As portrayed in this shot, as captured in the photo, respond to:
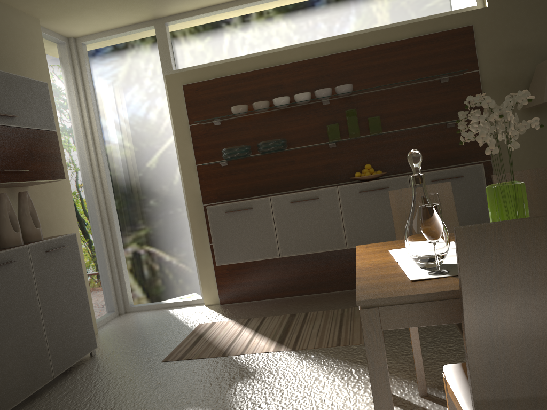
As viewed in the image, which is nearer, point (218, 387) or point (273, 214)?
point (218, 387)

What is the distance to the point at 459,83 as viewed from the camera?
14.0 feet

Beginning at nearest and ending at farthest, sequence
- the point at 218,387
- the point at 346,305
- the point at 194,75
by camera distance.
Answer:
the point at 218,387, the point at 346,305, the point at 194,75

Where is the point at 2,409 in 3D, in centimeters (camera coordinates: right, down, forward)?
(-164, 124, 287)

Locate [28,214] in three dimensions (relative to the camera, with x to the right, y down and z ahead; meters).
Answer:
(-1.83, 0.07, 3.54)

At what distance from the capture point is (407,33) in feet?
14.3

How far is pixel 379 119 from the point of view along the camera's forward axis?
13.9ft

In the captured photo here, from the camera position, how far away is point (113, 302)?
5.08 metres

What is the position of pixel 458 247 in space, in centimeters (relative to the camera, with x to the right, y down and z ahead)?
(44, 10, 113)

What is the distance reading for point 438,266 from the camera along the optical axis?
1600mm

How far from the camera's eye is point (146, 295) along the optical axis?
5.15 metres

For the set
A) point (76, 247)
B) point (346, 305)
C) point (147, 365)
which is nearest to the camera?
point (147, 365)

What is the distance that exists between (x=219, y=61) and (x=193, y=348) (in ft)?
9.17

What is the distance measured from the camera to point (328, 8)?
4570 millimetres

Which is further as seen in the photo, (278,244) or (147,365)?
(278,244)

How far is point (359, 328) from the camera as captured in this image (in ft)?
11.5

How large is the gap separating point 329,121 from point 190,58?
1.59 meters

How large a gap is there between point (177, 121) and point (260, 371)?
9.07ft

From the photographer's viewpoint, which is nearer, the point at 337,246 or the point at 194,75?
the point at 337,246

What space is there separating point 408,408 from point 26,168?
9.66ft

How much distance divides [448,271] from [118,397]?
90.7 inches

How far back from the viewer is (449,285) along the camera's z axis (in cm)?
145

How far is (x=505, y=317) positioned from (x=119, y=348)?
3.48 metres
